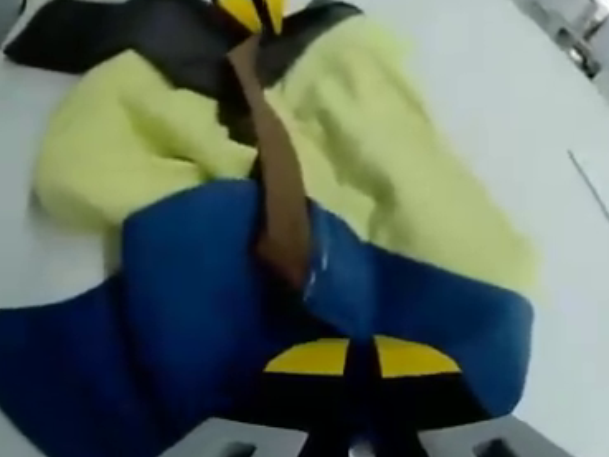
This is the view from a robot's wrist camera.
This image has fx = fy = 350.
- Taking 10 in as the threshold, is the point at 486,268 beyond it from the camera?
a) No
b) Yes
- a
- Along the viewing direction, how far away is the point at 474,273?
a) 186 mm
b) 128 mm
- b
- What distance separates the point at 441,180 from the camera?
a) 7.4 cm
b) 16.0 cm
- b
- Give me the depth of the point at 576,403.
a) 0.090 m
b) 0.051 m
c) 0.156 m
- c
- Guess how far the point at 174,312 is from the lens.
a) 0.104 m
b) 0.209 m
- a
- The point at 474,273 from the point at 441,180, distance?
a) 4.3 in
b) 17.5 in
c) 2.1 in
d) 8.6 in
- c
